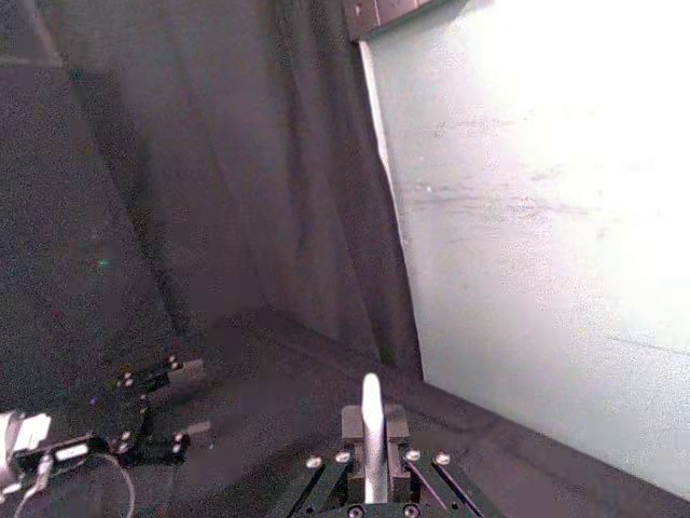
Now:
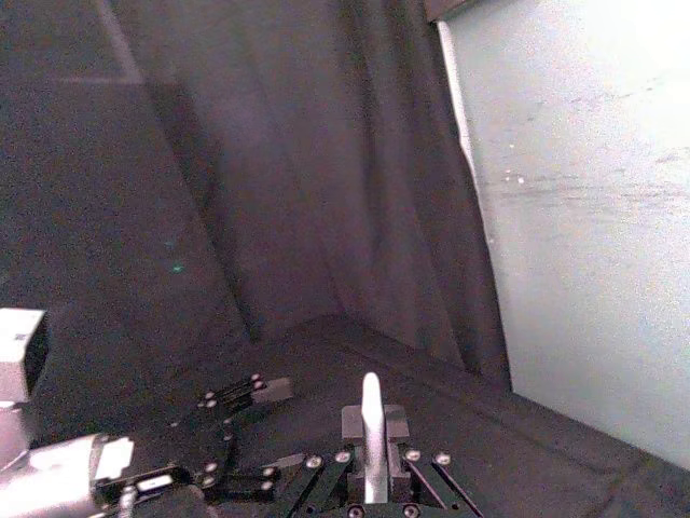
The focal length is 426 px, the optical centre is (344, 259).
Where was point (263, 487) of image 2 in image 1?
[173, 450]
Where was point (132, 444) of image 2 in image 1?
[49, 419]
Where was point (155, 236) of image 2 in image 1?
[79, 228]
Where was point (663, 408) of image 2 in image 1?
[539, 388]
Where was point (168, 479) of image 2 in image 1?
[85, 448]
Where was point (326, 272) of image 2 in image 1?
[251, 267]
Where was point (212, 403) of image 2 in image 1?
[130, 381]
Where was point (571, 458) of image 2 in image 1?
[445, 424]
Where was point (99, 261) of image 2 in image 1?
[17, 251]
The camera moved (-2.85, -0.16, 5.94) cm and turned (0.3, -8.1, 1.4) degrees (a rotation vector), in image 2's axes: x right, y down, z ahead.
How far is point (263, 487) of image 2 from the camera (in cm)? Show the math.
Match in image 1: (173, 450)
Lens distortion: small
Without the rotation = (173, 450) rotated by (-0.3, 8.1, -1.4) degrees = (244, 447)
Disparity in y = 447 - 487 = -40 px
Pixels from centre = 447 - 259 = 188 px
Depth = (focal length * move down - pixels from centre * move ahead) / disparity = (426 * (-0.16) - 188 * 5.94) / (-40) = (-68.16 - 1116.72) / (-40) = -1184.88 / (-40) = 29.6 cm
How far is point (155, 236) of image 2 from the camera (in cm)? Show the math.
Match in image 1: (79, 228)
Lens distortion: small
Without the rotation = (79, 228) rotated by (-0.3, 8.1, -1.4) degrees = (156, 238)
Disparity in y = 238 - 236 = 2 px, too small to triangulate
Depth ~ 68.8 cm
